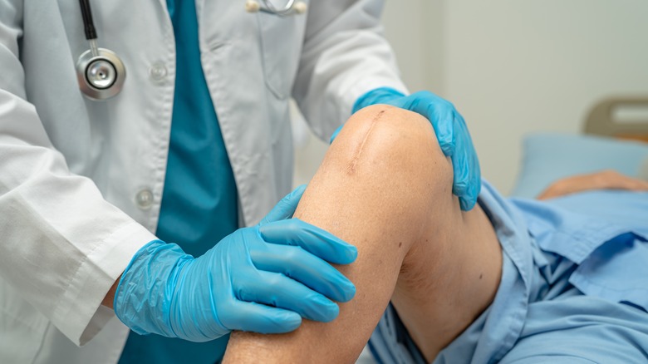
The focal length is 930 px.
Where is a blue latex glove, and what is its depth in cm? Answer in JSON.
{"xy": [238, 282], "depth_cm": 70.8}
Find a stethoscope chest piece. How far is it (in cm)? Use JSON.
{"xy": [100, 73], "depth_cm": 86.9}
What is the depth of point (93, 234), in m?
0.779
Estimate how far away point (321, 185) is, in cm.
75.2
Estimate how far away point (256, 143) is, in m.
0.989
